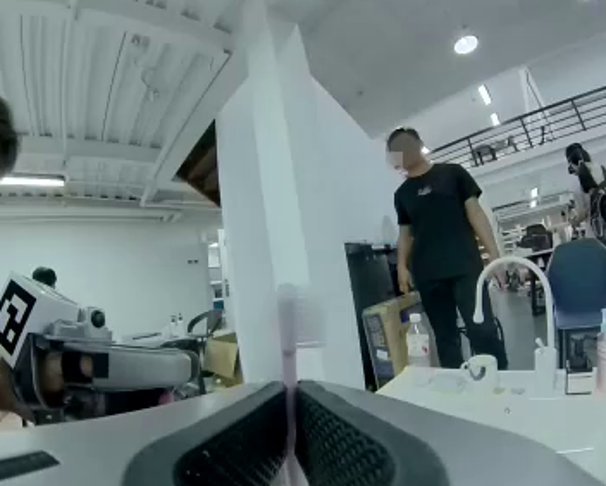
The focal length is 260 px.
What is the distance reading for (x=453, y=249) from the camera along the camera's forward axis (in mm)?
1268

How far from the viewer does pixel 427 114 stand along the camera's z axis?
626.3cm

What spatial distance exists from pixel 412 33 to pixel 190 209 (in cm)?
531.4

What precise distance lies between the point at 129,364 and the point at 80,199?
4.50m

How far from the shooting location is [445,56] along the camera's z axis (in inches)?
182.55

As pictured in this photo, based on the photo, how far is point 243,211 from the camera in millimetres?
1791

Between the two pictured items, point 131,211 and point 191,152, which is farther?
point 131,211

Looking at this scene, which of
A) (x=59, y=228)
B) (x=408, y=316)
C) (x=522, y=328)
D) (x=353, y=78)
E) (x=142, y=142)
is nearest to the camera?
(x=408, y=316)

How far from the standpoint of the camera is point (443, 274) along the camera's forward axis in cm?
128.1

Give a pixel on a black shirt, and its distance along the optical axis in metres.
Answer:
(439, 236), 1.317 metres

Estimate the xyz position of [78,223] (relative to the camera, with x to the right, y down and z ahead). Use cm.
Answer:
(-340.0, -34.6, 320.5)

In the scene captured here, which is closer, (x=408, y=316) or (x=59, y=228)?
(x=408, y=316)

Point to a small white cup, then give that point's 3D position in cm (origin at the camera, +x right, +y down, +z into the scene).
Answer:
(479, 367), at (46.9, 32.2, 57.2)

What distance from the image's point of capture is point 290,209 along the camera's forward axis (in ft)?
3.29

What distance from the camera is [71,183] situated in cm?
282.2

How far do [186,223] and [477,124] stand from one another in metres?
6.94

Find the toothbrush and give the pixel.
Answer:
[288, 338]

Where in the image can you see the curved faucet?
[546, 366]

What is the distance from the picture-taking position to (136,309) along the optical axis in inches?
135.02

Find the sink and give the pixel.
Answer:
(550, 426)

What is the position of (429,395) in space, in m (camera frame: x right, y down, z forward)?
(0.369, 0.434, 0.643)

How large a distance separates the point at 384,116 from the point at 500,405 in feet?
24.09
